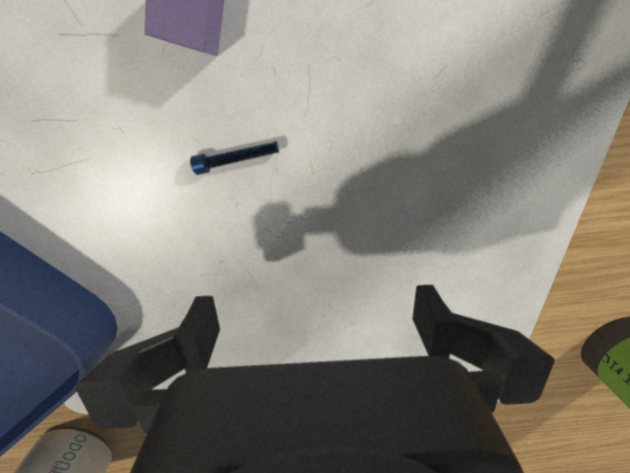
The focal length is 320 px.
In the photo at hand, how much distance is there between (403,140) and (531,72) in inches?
2.50

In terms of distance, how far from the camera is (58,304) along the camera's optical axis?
0.559ft

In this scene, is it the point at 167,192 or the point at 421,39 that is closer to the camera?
the point at 421,39

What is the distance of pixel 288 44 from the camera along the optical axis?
0.457ft

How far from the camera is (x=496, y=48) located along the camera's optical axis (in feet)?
0.468

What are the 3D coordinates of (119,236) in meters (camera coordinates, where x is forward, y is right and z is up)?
(0.175, -0.105, 0.000)

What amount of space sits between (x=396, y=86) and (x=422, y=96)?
0.043 ft

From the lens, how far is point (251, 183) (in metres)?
0.165

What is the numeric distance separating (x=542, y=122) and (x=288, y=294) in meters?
0.162

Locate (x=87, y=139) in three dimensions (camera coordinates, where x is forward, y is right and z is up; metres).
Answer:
(0.153, -0.106, 0.045)

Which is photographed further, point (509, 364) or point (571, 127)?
point (571, 127)

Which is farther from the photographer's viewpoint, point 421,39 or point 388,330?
point 388,330

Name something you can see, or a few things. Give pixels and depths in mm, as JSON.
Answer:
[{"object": "bolt", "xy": [231, 157], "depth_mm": 152}, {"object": "block", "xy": [185, 17], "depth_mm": 116}]

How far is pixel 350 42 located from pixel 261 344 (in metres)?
0.178

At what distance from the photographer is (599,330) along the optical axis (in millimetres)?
216

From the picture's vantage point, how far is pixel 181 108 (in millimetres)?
149

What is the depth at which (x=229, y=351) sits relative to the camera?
0.213m

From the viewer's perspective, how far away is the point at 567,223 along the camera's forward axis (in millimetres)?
181
